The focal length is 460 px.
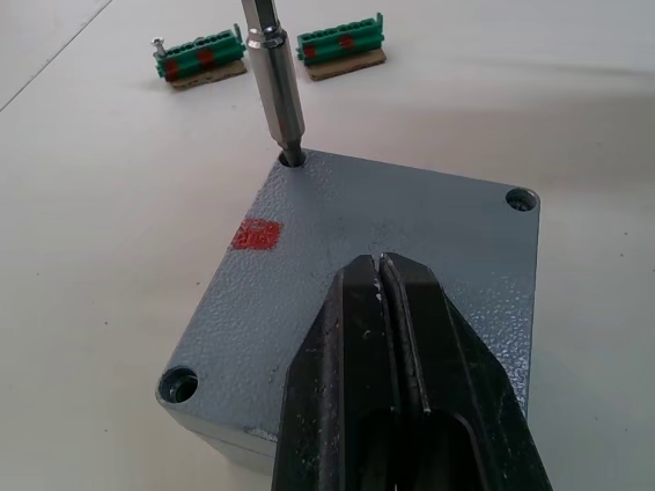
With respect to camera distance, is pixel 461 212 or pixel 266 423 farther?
pixel 461 212

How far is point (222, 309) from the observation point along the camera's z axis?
0.105 metres

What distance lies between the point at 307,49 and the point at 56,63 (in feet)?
0.542

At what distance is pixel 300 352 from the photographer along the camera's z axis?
0.242 feet

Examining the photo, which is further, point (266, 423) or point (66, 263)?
point (66, 263)

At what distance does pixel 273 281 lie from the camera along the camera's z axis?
0.108 meters

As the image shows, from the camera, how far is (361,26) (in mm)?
241

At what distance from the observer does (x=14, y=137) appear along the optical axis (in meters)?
0.243

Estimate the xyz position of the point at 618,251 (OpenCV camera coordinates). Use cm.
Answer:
(11.5, 0.3, 17.9)

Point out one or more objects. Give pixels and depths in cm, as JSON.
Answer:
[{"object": "grey lid", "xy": [426, 228], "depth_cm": 11.5}]

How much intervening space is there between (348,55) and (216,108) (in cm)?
7.8

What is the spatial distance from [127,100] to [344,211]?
193mm

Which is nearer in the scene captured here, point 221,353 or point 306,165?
point 221,353

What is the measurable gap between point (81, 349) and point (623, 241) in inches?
8.38

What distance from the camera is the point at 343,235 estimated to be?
114 millimetres

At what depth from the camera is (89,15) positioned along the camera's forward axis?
316 mm

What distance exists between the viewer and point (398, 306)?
7.6 cm

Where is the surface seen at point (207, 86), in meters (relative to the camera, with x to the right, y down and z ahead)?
(-0.067, -0.089, 0.255)
